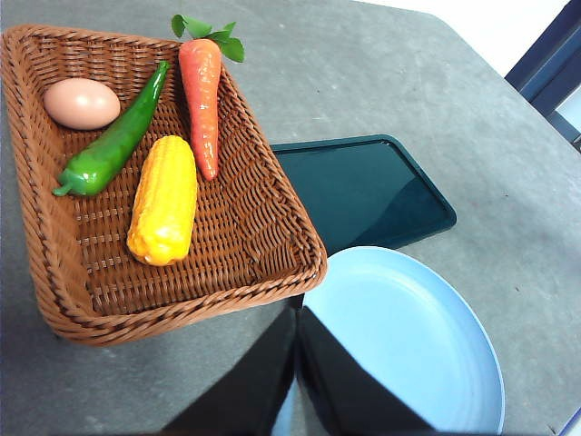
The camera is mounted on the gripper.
Comparing the brown wicker basket located at (26,182) and the plate located at (408,345), the more distant object is the plate.
The range from the camera to the corn located at (163,200) is 0.305 m.
The depth of the peach-coloured egg located at (81,103) is 0.350 m.
Measured across, the corn located at (163,200) comes to 0.046 m.
In the depth comparison of the carrot located at (202,91) and the green pepper located at (113,142), the closer one is the green pepper.
